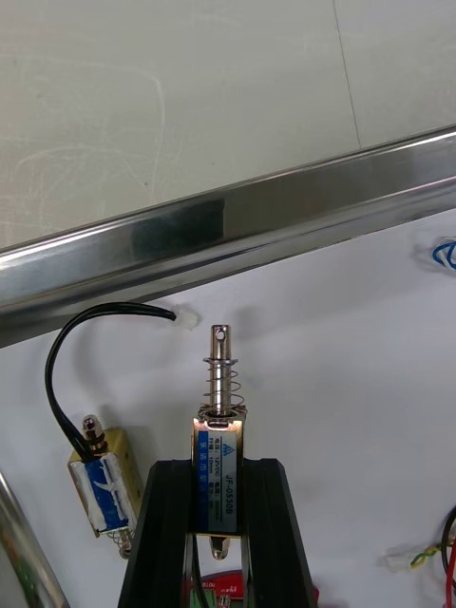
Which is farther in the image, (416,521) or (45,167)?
(416,521)

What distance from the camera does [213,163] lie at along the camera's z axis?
112mm

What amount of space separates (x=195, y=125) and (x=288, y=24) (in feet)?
0.13

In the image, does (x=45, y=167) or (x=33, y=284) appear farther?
(x=45, y=167)

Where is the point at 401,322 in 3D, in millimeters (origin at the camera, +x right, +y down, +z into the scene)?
(64, 10, 130)

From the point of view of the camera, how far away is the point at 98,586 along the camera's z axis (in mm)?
137

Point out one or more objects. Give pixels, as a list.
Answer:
- black cable [61, 338]

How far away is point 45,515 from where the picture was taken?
129 millimetres

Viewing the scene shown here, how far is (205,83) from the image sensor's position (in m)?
0.11

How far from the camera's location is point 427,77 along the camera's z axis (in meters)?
0.12

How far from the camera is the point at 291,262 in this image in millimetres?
121

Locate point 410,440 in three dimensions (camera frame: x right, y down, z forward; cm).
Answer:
(7.3, 5.5, 14.1)

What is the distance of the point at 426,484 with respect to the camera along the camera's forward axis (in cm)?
14.6

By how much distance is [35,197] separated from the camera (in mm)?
108

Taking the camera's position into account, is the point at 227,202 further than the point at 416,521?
No

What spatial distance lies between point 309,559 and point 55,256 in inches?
5.88

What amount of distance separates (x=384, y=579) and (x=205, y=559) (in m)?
0.08

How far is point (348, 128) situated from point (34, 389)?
0.13 m
